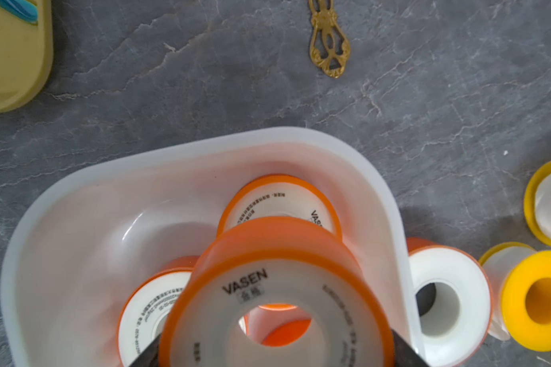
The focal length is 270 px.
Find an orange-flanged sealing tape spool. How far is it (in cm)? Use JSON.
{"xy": [538, 281], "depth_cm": 16.7}
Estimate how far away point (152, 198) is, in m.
0.157
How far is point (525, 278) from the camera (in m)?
0.161
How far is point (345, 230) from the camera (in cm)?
15.3
